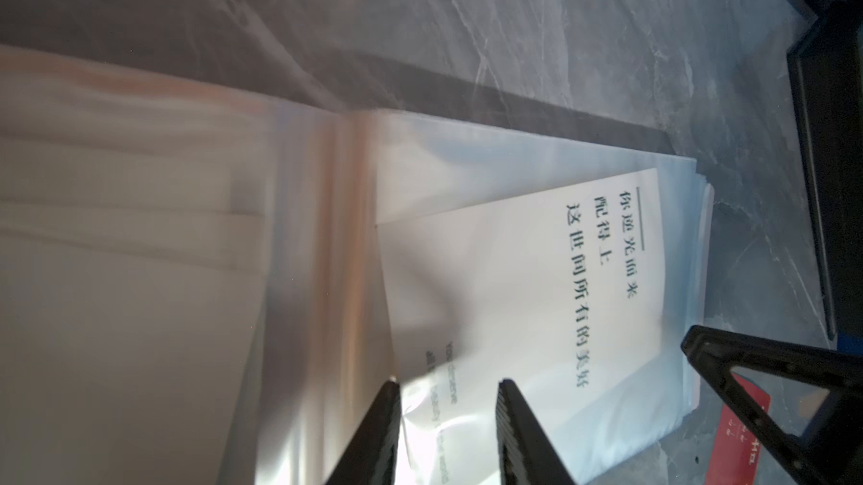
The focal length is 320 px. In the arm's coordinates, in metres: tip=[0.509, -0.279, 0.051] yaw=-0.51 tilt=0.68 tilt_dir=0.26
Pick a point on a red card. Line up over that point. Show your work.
Red card: at (735, 454)
Spot straight below the gripper: (439, 385)
Error right in the image ≈ 0.276 m
Error up in the image ≈ -0.132 m
Image right, in the arm's axes = (cos(yaw), sin(yaw)) = (cos(-0.51), sin(-0.51)) = (0.873, -0.488)
Image up, in the arm's axes = (-sin(yaw), cos(yaw)) = (0.488, 0.873)
Move = error right × image right + error up × image up = 0.276 × (0.873, -0.488) + (-0.132) × (0.488, 0.873) = (0.177, -0.250) m
Target = tip + move = (0.509, -0.279) + (0.177, -0.250) = (0.686, -0.529) m
Distance to move = √(0.177² + (-0.250)²) = 0.306 m
Lined up to begin with (within 0.02 m)? 0.306 ≥ 0.02, so no
